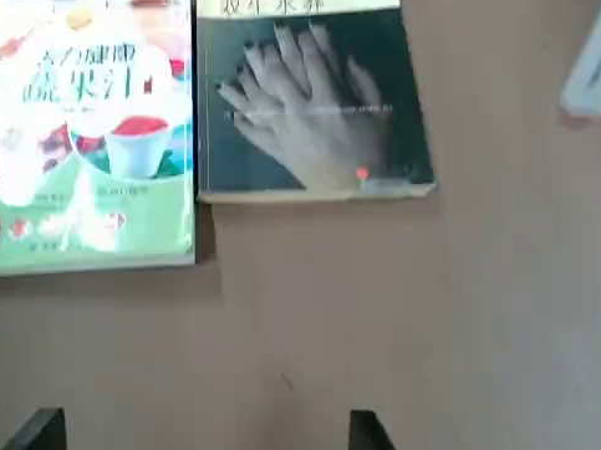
<question>distance left right from fingers to the dark book at [310, 111]? Report lengths in cm. Answer in a sentence.</question>
<answer>Measured sideways from the fingers, the position of the dark book at [310, 111] is 5.8 cm right.</answer>
<question>Where is the dark book at [310, 111] vertically relative to where my hand is pointing, in the wrist camera image? Report lengths in cm. Answer in a sentence.</question>
<answer>Viewed through the wrist-mounted camera, the dark book at [310, 111] is displaced vertically from the gripper's boresight by 13.3 cm up.</answer>
<question>what's the forward distance to the dark book at [310, 111] from the fingertips along the gripper's pointing direction
Report lengths in cm. Answer in a sentence.</question>
<answer>The remaining forward travel before the fingers are even with the dark book at [310, 111] is 21.2 cm.</answer>
